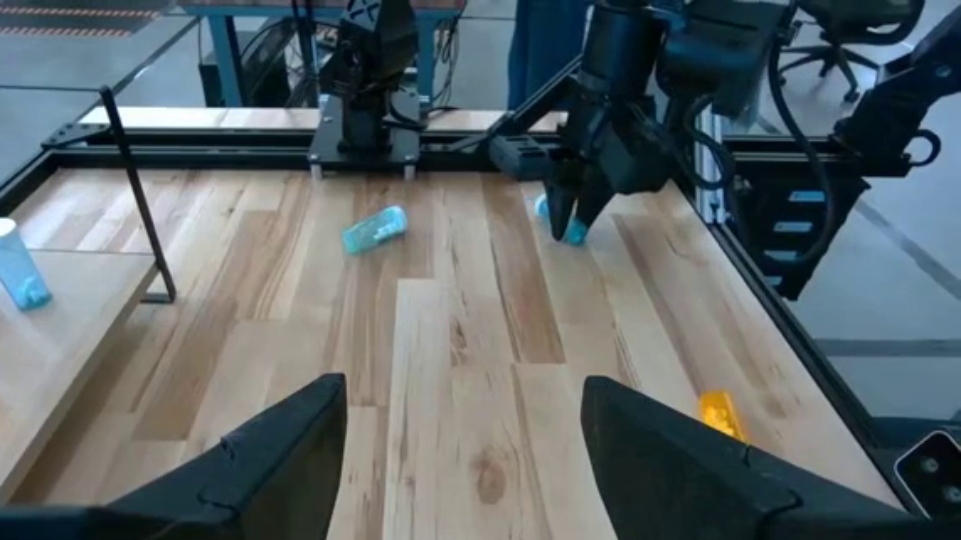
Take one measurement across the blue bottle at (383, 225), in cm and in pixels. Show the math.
Real size ≈ 6.3 cm
Endpoints: (346, 245), (404, 215)
Apparent size = √((404 - 346)² + (245 - 215)²) = 65 px
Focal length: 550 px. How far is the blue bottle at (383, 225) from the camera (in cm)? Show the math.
Depth = focal length · real size / apparent size = 550 · 6.3 / 65 = 53.3 cm
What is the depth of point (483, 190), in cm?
60.8
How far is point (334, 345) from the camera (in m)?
0.424
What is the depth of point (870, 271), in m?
1.922
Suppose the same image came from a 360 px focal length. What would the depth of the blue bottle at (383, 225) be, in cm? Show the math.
Depth = focal length · real size / apparent size = 360 · 6.3 / 65 = 34.9 cm
